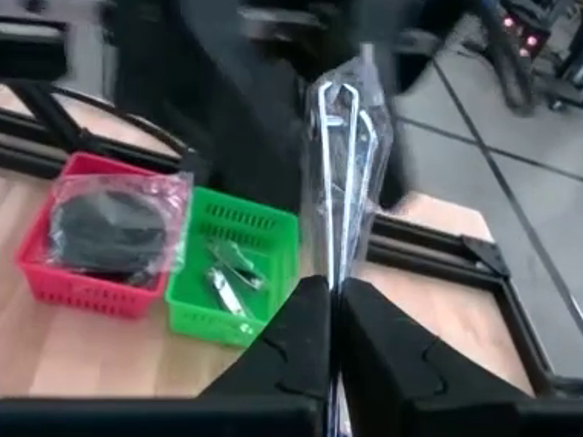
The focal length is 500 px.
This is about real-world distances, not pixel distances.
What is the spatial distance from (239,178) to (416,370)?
0.085m

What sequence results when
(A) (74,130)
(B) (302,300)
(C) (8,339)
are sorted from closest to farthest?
(B) (302,300)
(C) (8,339)
(A) (74,130)

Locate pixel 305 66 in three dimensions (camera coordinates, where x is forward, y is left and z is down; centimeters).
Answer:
(18.4, -0.5, -5.6)

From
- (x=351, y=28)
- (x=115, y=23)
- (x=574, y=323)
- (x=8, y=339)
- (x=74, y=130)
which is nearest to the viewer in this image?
(x=115, y=23)

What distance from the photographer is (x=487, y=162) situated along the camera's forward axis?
306.6 centimetres

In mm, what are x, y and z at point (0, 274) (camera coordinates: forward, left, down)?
(422, 249, 48)

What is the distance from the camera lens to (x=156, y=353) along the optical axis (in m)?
0.421

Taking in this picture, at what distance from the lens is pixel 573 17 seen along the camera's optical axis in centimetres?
449.0

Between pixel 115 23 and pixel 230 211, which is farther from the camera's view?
pixel 230 211

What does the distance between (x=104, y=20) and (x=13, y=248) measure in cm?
36.6

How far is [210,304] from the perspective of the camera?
1.552ft

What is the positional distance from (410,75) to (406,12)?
58mm

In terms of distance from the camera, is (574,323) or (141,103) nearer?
(141,103)

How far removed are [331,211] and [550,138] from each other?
165.38 inches

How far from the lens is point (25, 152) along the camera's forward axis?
1.690 ft

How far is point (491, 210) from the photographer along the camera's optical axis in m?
2.649

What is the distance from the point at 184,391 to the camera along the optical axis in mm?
405

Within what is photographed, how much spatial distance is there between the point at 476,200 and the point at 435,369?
9.086 feet

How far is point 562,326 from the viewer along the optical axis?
6.956 feet

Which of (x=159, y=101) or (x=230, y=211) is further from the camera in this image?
(x=230, y=211)

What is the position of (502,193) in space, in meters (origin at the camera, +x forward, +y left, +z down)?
(2.843, -1.202, -0.144)

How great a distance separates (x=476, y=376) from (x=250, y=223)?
46.9cm

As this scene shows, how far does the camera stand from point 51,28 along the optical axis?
0.155 m
